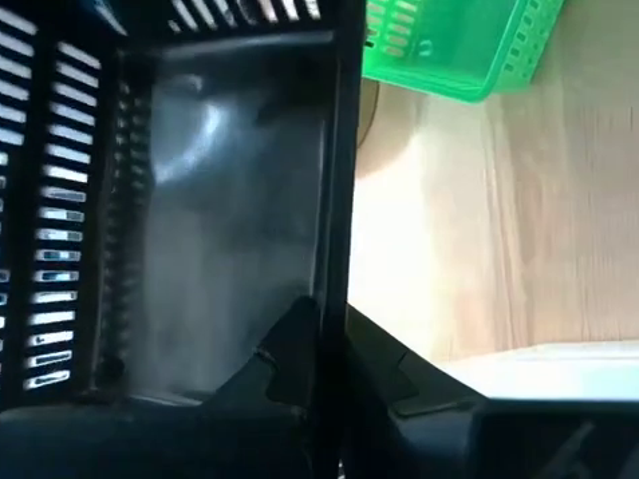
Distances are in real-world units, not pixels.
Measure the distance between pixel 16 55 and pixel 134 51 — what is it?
0.046m

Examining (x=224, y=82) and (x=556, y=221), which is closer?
(x=224, y=82)

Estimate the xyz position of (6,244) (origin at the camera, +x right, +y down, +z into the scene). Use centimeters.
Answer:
(-11.2, 0.2, 14.5)

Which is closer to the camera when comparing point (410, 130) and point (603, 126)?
point (603, 126)

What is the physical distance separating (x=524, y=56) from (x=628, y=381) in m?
0.170

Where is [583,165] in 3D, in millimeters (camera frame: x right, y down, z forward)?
(135, -38, 234)

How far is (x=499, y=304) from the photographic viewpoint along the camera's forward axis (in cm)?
27.2

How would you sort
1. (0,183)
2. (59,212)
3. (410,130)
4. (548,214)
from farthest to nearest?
(410,130)
(548,214)
(59,212)
(0,183)

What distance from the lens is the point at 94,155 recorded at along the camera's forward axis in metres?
0.175

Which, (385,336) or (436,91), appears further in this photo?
(436,91)

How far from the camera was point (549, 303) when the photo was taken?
25.0 cm

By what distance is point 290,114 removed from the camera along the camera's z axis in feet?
0.530

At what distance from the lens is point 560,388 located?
9.76 inches

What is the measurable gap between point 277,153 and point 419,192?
0.171 m

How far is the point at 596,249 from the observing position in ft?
0.759

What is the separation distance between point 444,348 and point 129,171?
231mm

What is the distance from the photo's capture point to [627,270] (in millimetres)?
222

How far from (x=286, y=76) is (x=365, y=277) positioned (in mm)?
219

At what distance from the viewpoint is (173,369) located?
0.541ft

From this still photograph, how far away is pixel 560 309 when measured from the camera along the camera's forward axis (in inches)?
9.68

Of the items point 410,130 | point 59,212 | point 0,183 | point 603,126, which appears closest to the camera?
point 0,183

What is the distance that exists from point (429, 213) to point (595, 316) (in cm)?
11.4

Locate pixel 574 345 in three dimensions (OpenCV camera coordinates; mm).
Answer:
(135, 57, 242)
